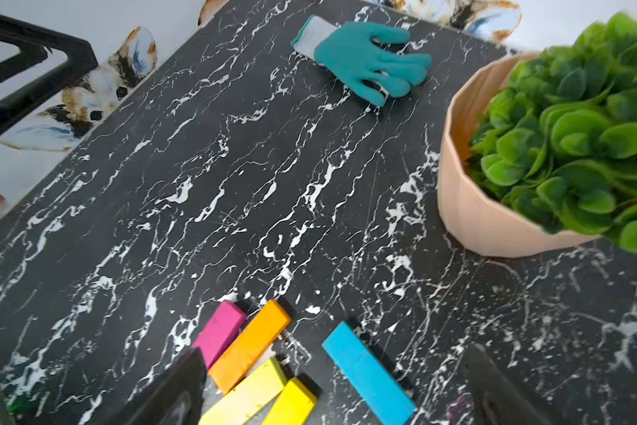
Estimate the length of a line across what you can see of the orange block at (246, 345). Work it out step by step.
Physical span ≈ 2.8 cm
Endpoints: (237, 337), (259, 356)
Span in pixels = √((259 − 237)² + (356 − 337)²) = 29 px
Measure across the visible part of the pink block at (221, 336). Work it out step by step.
Physical span ≈ 3.1 cm
Endpoints: (205, 326), (230, 343)
Span in pixels = √((230 − 205)² + (343 − 326)²) = 30 px
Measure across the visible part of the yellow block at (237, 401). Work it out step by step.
Physical span ≈ 2.9 cm
Endpoints: (229, 392), (251, 417)
Span in pixels = √((251 − 229)² + (417 − 392)²) = 33 px
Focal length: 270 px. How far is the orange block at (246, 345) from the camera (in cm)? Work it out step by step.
Depth = focal length × physical span ÷ span in pixels = 270 × 2.8 ÷ 29 = 26.1 cm
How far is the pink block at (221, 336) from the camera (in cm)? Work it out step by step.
Depth = focal length × physical span ÷ span in pixels = 270 × 3.1 ÷ 30 = 27.9 cm
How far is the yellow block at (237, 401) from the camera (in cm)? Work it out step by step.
Depth = focal length × physical span ÷ span in pixels = 270 × 2.9 ÷ 33 = 23.7 cm
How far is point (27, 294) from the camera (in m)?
0.342
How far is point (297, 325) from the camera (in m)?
0.274
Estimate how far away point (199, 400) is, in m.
0.085
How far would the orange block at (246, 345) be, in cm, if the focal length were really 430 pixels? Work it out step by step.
Depth = focal length × physical span ÷ span in pixels = 430 × 2.8 ÷ 29 = 41.5 cm
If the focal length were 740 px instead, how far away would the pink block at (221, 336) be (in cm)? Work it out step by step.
Depth = focal length × physical span ÷ span in pixels = 740 × 3.1 ÷ 30 = 76.5 cm
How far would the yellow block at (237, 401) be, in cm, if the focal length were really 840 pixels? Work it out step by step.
Depth = focal length × physical span ÷ span in pixels = 840 × 2.9 ÷ 33 = 73.8 cm
